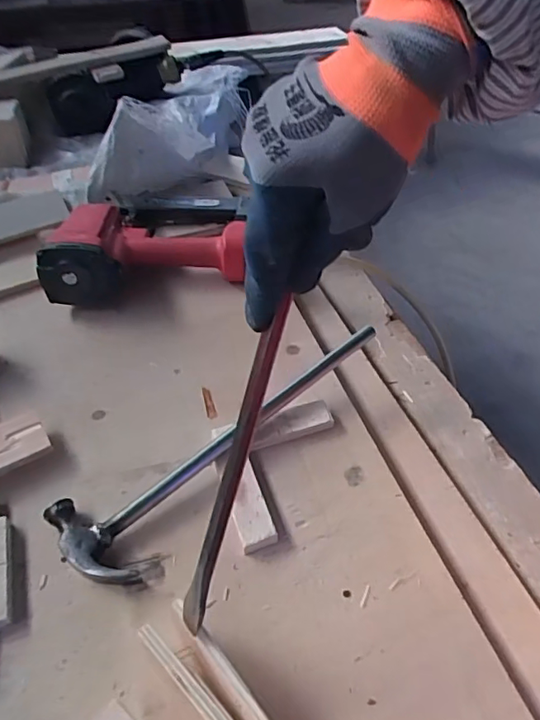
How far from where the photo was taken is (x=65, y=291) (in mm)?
641

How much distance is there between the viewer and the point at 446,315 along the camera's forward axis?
1.720m

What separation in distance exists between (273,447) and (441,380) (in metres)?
0.245

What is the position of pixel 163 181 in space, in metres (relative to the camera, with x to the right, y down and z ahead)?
(-0.165, -0.276, 0.838)

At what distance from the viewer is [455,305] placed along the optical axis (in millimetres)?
1746

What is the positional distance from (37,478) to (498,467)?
1.501 feet

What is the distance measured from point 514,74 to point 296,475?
1.223ft

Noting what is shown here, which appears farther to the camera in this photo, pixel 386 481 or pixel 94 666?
pixel 386 481

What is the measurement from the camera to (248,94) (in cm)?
103.8

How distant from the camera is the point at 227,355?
0.612 m

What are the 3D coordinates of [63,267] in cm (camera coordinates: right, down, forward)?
(-23.8, -10.6, 62.5)

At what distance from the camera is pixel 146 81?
3.429 feet

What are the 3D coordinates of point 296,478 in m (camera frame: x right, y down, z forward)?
(0.025, 0.111, 0.508)

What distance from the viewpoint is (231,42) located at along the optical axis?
124.5cm

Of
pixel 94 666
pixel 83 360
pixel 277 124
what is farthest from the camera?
pixel 83 360

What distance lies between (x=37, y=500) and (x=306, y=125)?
16.21 inches

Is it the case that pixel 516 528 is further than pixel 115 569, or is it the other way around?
pixel 516 528

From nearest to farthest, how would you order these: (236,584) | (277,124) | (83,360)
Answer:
(277,124), (236,584), (83,360)

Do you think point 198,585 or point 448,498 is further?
point 448,498

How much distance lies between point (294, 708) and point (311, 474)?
191mm

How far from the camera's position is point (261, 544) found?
456 mm

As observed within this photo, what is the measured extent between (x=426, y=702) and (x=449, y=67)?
0.399m

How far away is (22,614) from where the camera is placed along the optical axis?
42.7cm
